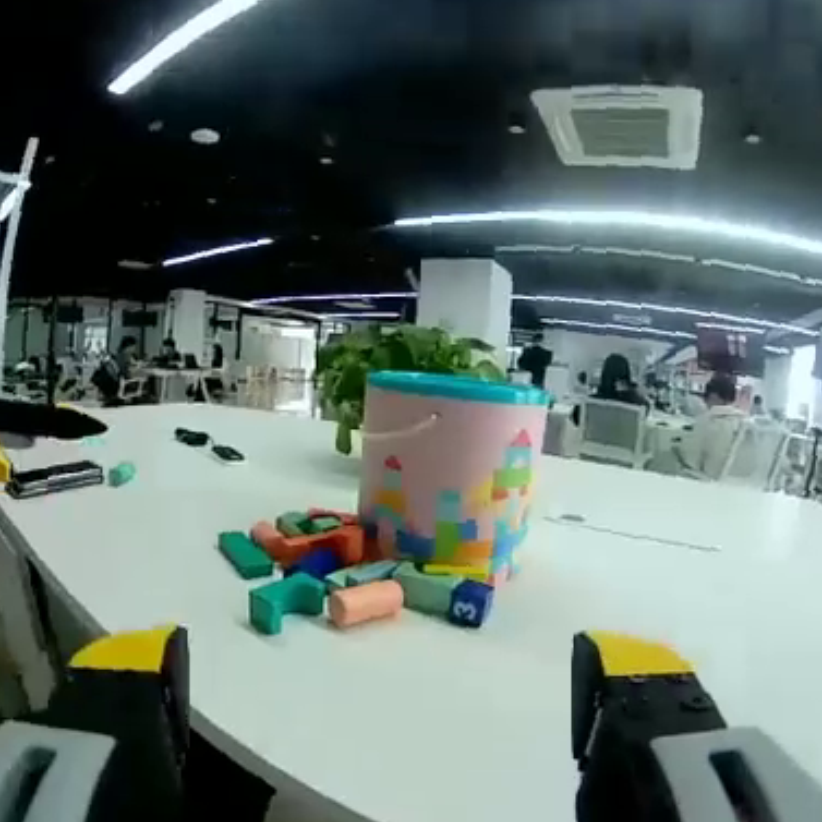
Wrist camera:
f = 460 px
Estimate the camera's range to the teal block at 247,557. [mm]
437 millimetres
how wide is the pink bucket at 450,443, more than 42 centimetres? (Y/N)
N
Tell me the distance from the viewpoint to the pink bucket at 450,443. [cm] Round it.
41 centimetres
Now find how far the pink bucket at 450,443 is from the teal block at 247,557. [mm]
228 millimetres
